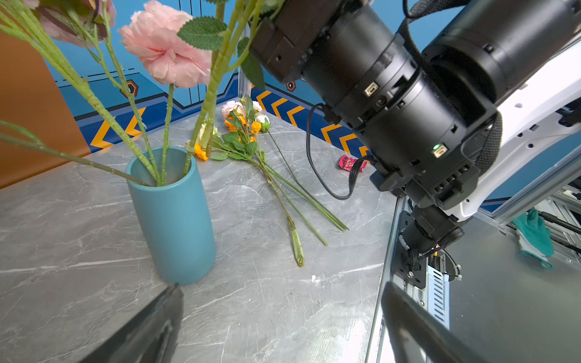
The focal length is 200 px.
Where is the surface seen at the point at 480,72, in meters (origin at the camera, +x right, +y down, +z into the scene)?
(0.115, -0.057, 0.118)

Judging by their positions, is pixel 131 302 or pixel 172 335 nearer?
pixel 172 335

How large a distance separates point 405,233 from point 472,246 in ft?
0.74

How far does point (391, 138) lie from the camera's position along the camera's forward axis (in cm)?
13.8

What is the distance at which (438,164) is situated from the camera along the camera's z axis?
160 mm

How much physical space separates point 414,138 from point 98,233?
1.672 feet

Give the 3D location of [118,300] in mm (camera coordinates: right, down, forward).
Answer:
(-255, 179, 316)

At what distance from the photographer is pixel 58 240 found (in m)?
0.36

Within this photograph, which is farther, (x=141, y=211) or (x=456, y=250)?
(x=456, y=250)

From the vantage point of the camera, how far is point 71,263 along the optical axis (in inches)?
13.35

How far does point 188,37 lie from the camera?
0.14m

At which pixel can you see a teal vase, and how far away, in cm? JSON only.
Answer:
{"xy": [173, 216], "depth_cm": 24.0}

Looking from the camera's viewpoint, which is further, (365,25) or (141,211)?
(141,211)

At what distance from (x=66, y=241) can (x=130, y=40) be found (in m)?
0.38

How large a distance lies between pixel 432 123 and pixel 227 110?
0.62 m

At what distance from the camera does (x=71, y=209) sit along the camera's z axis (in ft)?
1.31

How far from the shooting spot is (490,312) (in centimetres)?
42.5

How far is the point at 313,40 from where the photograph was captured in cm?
10.7
